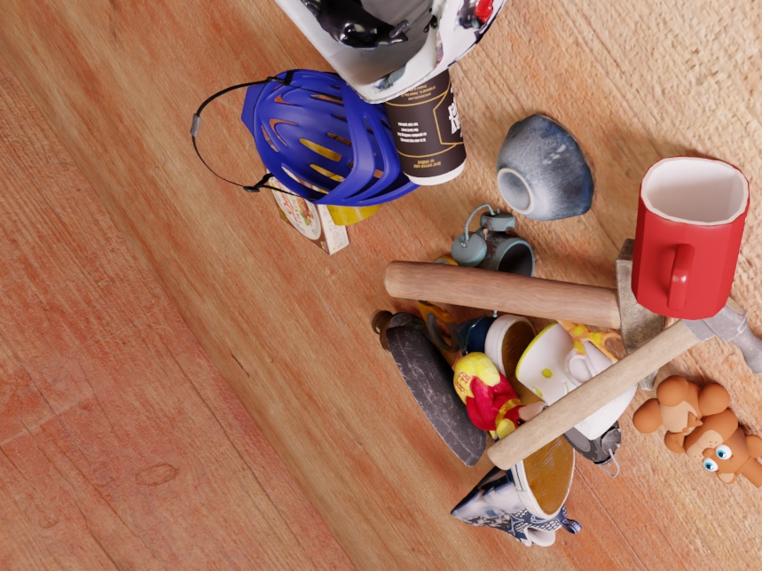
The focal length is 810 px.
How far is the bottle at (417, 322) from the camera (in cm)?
119.8
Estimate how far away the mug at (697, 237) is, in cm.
62.0
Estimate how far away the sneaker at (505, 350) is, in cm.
103.1
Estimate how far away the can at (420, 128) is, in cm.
84.3
